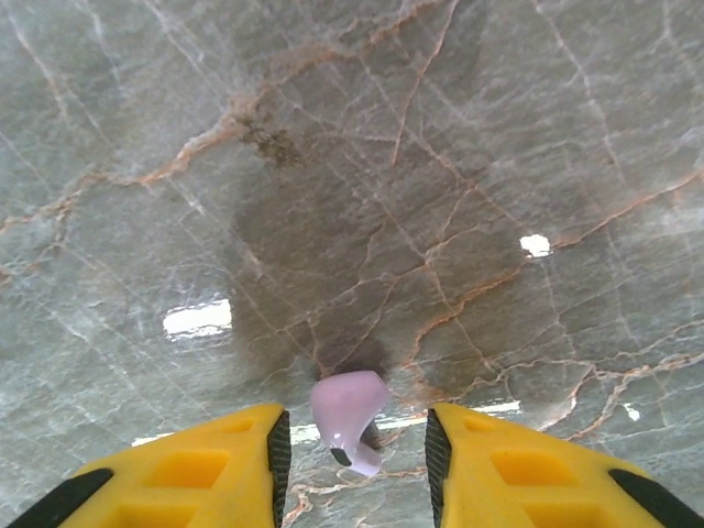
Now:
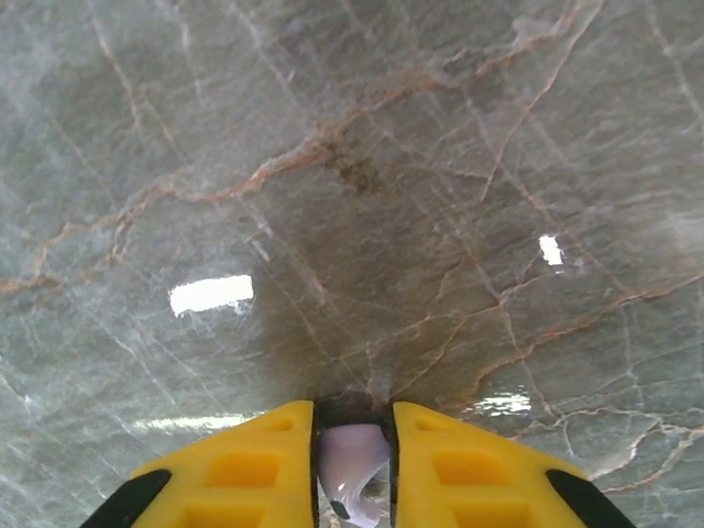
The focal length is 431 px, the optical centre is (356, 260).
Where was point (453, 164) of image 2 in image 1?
[362, 130]
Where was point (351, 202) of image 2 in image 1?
[273, 175]
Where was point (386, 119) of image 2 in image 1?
[294, 92]
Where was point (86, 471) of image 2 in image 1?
[57, 466]
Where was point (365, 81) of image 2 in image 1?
[269, 57]
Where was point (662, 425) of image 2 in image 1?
[596, 371]
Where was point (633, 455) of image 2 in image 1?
[573, 404]
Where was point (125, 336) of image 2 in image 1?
[78, 324]
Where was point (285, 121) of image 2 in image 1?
[201, 101]
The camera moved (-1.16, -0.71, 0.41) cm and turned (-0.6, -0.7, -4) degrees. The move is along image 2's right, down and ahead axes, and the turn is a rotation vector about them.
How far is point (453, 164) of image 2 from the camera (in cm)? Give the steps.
Match in image 1: (362, 130)
Lens distortion: small
Without the rotation = (362, 130) rotated by (0.6, 0.7, 4) degrees = (377, 126)
Parallax in x = 377 - 453 = -76 px
Pixels from centre = 377 - 356 = 21 px
Depth = (focal length × move right - pixels from centre × move ahead) / parallax = (431 × (-1.16) - 21 × 0.41) / (-76) = (-499.96 - 8.61) / (-76) = -508.57 / (-76) = 6.7 cm
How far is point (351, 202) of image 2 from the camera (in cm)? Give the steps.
Match in image 1: (273, 175)
Lens distortion: small
Without the rotation = (273, 175) rotated by (0.6, 0.7, 4) degrees = (285, 165)
Parallax in x = 285 - 351 = -66 px
Pixels from centre = 285 - 356 = -71 px
Depth = (focal length × move right - pixels from centre × move ahead) / parallax = (431 × (-1.16) - (-71) × 0.41) / (-66) = (-499.96 - (-29.11)) / (-66) = -470.85 / (-66) = 7.1 cm
